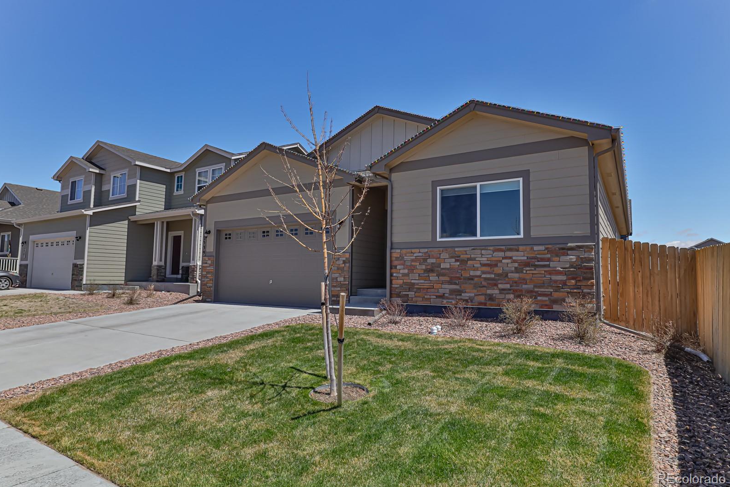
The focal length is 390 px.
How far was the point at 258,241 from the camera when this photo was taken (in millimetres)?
12996

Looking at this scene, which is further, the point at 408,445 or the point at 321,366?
the point at 321,366

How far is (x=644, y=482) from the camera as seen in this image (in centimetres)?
268

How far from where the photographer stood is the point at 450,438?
10.9 ft

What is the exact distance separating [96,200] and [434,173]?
801 inches

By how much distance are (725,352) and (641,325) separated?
299 centimetres

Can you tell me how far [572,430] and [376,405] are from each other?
182 centimetres

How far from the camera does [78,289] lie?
18.2 m

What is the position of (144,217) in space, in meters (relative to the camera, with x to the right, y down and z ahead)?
(-10.73, -1.27, 19.13)

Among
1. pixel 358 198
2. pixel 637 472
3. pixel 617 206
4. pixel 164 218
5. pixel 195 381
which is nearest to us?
pixel 637 472

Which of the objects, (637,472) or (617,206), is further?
(617,206)

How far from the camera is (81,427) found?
3.85 m

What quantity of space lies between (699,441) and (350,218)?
8.79 meters

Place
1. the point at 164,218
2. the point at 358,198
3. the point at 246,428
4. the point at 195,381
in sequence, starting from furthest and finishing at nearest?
the point at 164,218 → the point at 358,198 → the point at 195,381 → the point at 246,428

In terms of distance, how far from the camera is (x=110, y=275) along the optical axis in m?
18.8

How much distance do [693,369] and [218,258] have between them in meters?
12.9

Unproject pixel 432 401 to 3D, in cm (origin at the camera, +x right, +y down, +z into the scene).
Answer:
(72, 167, 416)

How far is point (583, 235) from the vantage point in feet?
26.6

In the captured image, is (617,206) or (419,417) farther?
(617,206)

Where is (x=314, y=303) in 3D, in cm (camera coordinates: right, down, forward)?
(-149, 179, 1167)

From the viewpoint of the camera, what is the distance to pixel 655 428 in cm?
355

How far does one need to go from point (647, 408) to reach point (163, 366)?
240 inches

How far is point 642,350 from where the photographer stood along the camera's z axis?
6219mm
